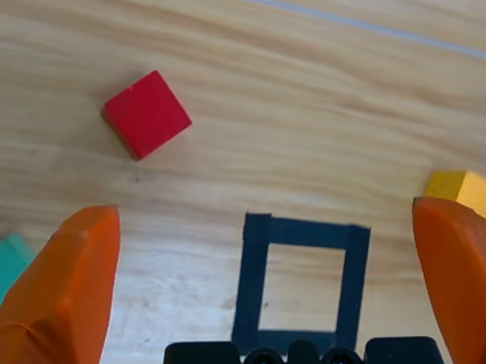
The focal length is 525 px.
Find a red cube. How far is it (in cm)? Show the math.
Pixel: (146, 113)
Opposite edges: (117, 135), (175, 95)
Size in the image = √((175 − 117)² + (135 − 95)²) = 70 px
Physical size ≈ 4.3 cm
Depth = focal length × physical size ÷ size in the image = 525 × 4.3 ÷ 70 = 32.2 cm
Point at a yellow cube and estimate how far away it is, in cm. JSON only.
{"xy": [464, 189], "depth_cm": 38.3}
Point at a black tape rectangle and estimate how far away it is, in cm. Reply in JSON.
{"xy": [303, 230], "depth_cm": 38.9}
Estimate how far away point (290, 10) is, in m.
0.385
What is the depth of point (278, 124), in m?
0.383
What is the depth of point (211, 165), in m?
0.369
